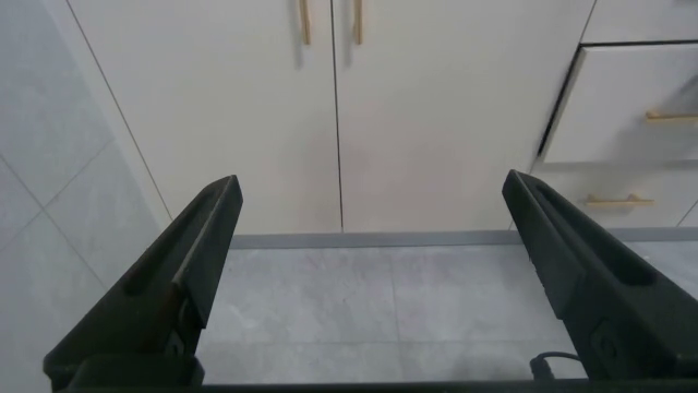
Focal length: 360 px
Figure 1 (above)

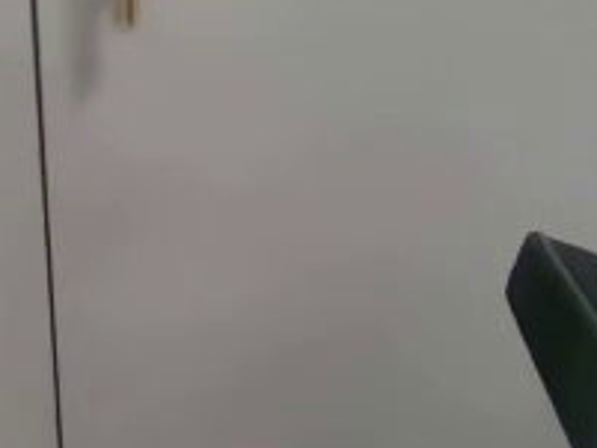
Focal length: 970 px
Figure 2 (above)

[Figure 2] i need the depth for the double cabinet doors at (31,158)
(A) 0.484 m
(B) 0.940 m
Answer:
A
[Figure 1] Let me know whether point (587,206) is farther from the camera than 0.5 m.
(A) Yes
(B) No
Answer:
A
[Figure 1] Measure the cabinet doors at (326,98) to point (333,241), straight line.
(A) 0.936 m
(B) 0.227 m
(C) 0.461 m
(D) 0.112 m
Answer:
C
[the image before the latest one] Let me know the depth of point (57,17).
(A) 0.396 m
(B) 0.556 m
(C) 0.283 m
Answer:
B
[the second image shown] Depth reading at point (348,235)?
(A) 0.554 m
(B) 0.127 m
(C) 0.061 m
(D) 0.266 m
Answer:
A
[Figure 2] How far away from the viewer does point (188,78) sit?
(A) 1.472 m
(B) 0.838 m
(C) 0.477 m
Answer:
C
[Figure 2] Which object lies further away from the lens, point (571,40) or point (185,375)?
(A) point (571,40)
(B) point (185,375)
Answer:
B
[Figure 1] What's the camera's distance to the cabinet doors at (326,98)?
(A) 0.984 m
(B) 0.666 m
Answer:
B
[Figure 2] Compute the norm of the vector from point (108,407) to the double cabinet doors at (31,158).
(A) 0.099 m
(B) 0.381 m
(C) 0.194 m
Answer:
C
